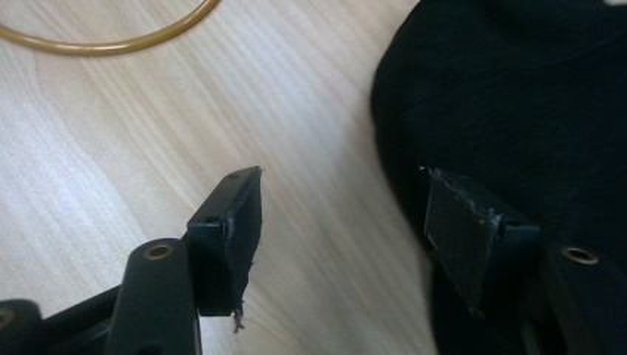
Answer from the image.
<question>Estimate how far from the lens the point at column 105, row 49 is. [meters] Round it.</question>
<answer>Roughly 0.17 meters.</answer>
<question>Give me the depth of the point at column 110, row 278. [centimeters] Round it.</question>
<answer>Maybe 15 centimeters.</answer>
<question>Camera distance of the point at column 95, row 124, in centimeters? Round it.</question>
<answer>I'd say 16 centimeters.</answer>
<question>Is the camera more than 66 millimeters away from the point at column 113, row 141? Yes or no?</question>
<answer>Yes.</answer>
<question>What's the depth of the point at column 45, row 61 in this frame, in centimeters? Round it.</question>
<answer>Looks like 16 centimeters.</answer>
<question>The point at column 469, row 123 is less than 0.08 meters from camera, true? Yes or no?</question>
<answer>No.</answer>
